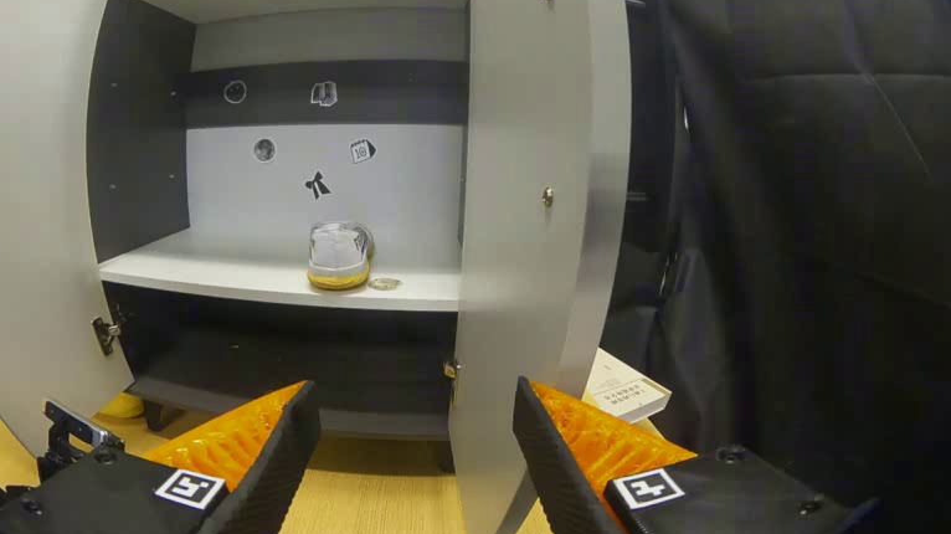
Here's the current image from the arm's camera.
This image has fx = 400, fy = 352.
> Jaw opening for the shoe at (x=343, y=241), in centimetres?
About 6.6 centimetres, judging by the image.
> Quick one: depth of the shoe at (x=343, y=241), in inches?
The camera is 16.3 inches from the shoe at (x=343, y=241).
